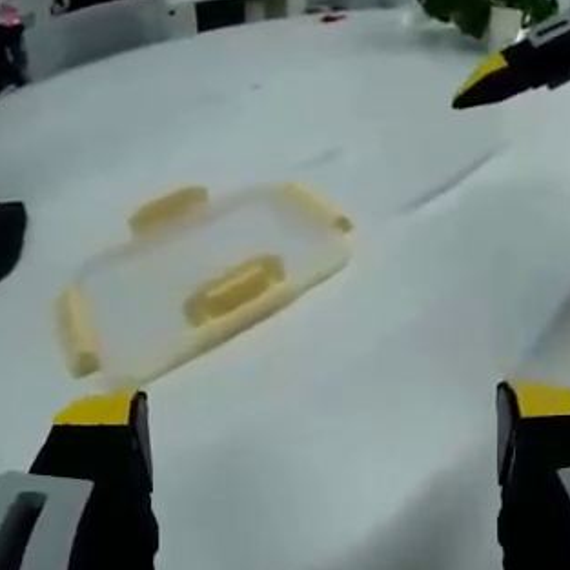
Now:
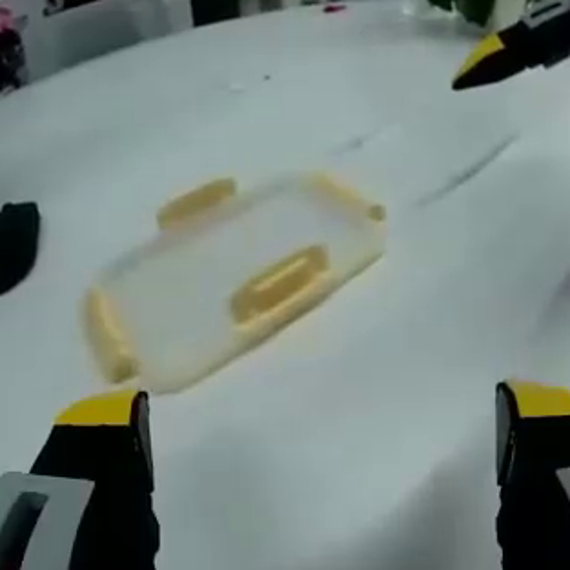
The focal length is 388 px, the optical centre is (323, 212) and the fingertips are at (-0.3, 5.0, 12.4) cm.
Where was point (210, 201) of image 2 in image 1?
[182, 207]
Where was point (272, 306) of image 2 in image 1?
[227, 312]
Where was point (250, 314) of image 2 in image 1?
[204, 318]
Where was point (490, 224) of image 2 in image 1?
[465, 240]
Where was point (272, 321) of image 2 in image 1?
[226, 326]
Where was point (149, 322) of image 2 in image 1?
[114, 322]
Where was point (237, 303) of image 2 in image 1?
[191, 307]
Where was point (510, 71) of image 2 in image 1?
[513, 91]
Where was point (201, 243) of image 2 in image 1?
[170, 247]
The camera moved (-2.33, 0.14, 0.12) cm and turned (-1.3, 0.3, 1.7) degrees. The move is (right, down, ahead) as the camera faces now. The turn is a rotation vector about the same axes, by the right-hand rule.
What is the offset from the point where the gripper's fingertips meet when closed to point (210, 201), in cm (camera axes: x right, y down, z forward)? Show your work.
Same point in image 1: (182, 207)
Lens distortion: too large to triangulate
Depth ≈ 25.8 cm
Right of the camera ≈ -7.8 cm
Down from the camera ≈ -0.8 cm
From the fingertips = (right, down, depth) − fingertips = (-7.8, -0.8, 25.8) − (-0.3, 5.0, 12.4) = (-7.5, -5.8, 13.4) cm
Between the fingers? no
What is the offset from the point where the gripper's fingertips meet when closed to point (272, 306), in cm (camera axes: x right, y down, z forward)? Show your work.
Same point in image 1: (227, 312)
Lens distortion: small
With the camera's turn undone = (227, 312) rotated by (1.3, -0.3, -1.7) degrees = (228, 306)
Parallax in x = 228 − 272 = -44 px
Pixels from centre = 228 − 323 = -95 px
Depth = (focal length × move right − pixels from centre × move ahead) ÷ parallax = (388 × (-2.33) − (-95) × 0.12) ÷ (-44) = (-904.04 − (-11.4)) ÷ (-44) = -892.64 ÷ (-44) = 20.3 cm
Right of the camera ≈ -2.8 cm
Down from the camera ≈ 5.1 cm
From the fingertips = (right, down, depth) − fingertips = (-2.8, 5.1, 20.3) − (-0.3, 5.0, 12.4) = (-2.5, 0.1, 7.9) cm
Between the fingers? no
